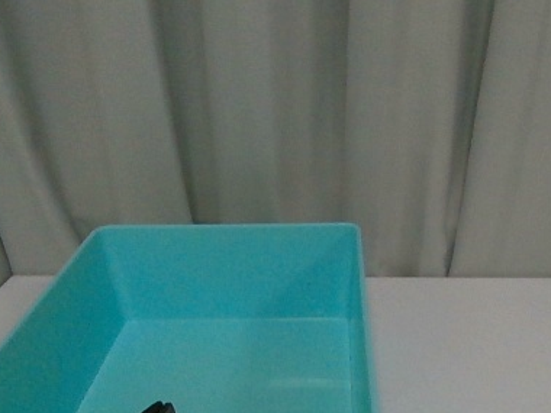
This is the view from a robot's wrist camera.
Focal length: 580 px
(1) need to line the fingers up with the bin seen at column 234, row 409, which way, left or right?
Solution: Looks like left.
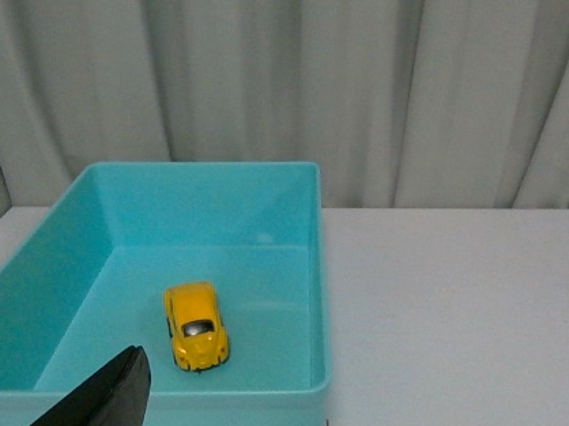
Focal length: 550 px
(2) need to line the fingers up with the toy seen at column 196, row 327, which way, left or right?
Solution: Looks like left.
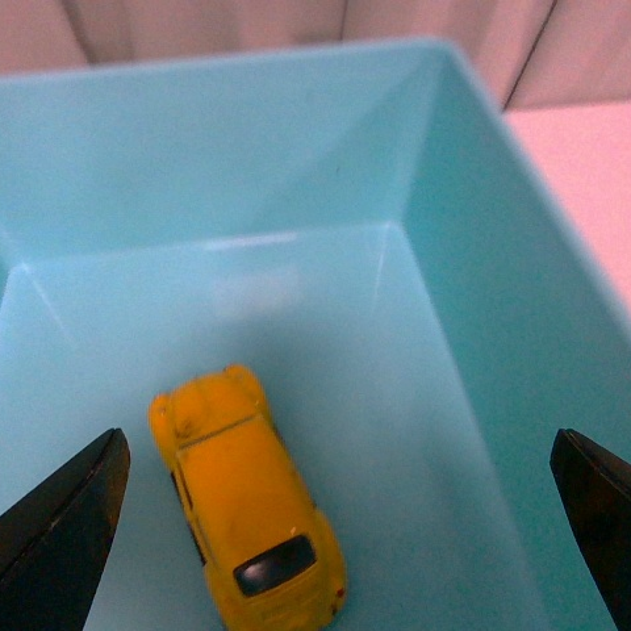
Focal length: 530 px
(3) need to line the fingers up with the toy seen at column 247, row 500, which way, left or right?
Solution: Looks like left.
